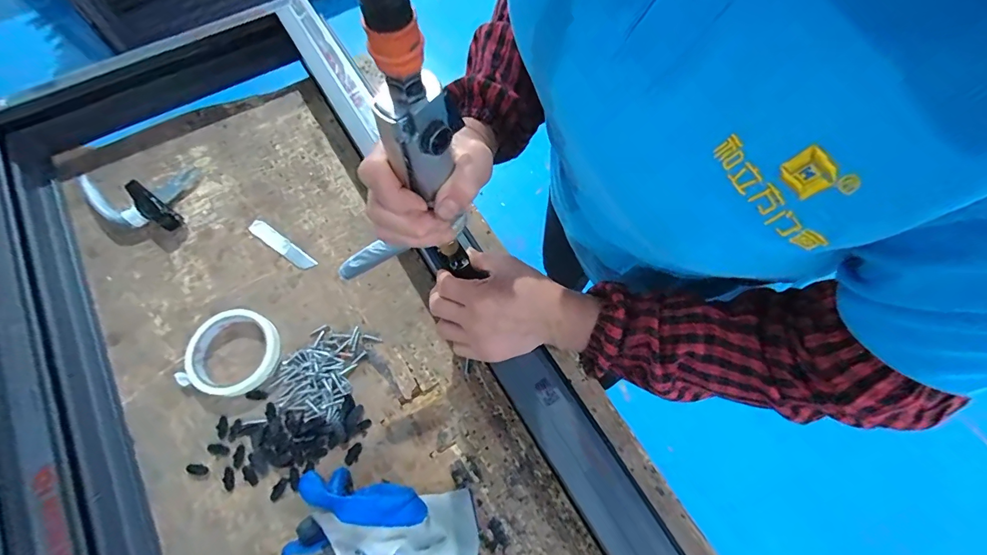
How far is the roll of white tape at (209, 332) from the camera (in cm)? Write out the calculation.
Endpoints: (184, 354), (281, 353)
Actual size ~ 10.9 cm
Size in the image = sqrt((281 - 184)**2 + (354 - 353)**2) = 97 px
Focal length ~ 410 px
Depth = focal length * actual size / size in the image = 410 * 10.9 / 97 = 46.1 cm
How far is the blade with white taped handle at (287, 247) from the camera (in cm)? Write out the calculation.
Endpoints: (251, 223), (312, 267)
Actual size ~ 9.6 cm
Size in the image = sqrt((312 - 251)**2 + (267 - 223)**2) = 75 px
Depth = focal length * actual size / size in the image = 410 * 9.6 / 75 = 52.5 cm
